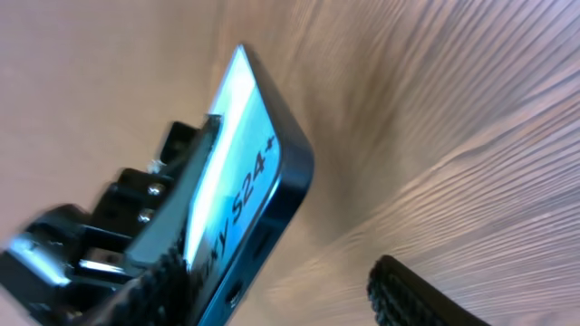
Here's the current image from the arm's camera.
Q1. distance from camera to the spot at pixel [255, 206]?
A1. about 0.066 m

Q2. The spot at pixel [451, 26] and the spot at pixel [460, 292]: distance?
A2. about 0.283 m

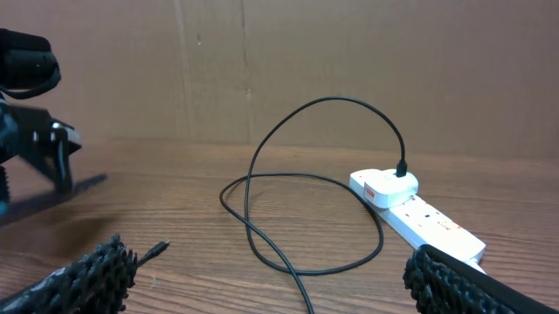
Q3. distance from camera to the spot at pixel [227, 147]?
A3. about 0.640 m

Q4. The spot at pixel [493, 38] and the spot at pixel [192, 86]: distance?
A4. about 0.582 m

